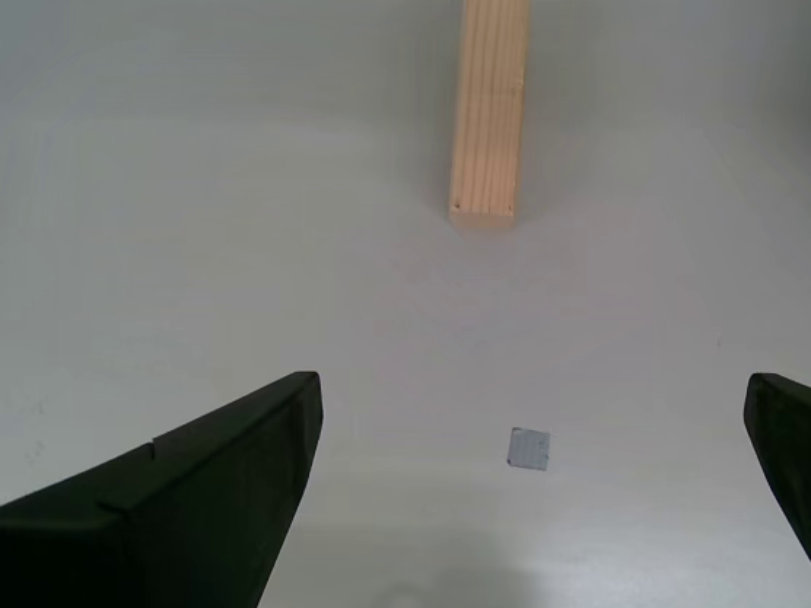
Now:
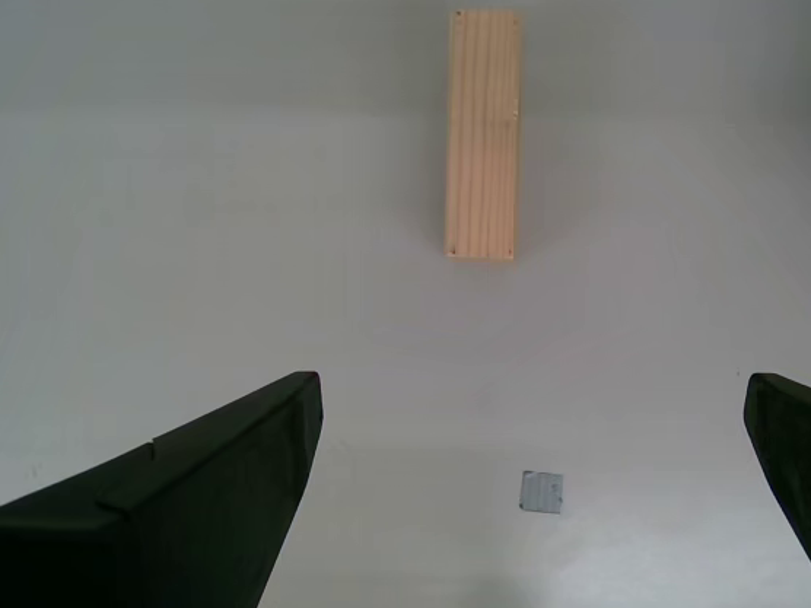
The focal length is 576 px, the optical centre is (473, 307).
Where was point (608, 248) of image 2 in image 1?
[602, 224]
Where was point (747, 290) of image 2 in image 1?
[730, 268]
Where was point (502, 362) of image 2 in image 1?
[496, 328]
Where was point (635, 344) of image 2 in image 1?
[623, 317]
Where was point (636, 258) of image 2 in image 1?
[627, 235]
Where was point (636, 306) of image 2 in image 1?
[626, 281]
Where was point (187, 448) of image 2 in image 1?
on the gripper
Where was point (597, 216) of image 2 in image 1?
[592, 193]
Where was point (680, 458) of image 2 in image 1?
[662, 428]
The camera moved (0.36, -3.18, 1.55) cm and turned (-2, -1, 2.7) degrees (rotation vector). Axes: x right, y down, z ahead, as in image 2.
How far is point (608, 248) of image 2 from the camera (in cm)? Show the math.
Same point in image 1: (602, 224)
Lens distortion: small
Without the rotation = (602, 224) rotated by (2, 1, -2.7) degrees = (609, 197)
Shift in y = 197 - 248 = -51 px
Pixels from centre = 197 - 307 = -110 px
Depth = (focal length × move down - pixels from centre × move ahead) / shift = (576 × (-3.18) - (-110) × 1.55) / (-51) = (-1831.68 - (-170.5)) / (-51) = -1661.18 / (-51) = 32.6 cm
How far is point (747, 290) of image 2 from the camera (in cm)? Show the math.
Same point in image 1: (730, 268)
Lens distortion: small
Without the rotation = (730, 268) rotated by (2, 1, -2.7) degrees = (740, 235)
Shift in y = 235 - 290 = -55 px
Pixels from centre = 235 - 307 = -72 px
Depth = (focal length × move down - pixels from centre × move ahead) / shift = (576 × (-3.18) - (-72) × 1.55) / (-55) = (-1831.68 - (-111.6)) / (-55) = -1720.08 / (-55) = 31.3 cm
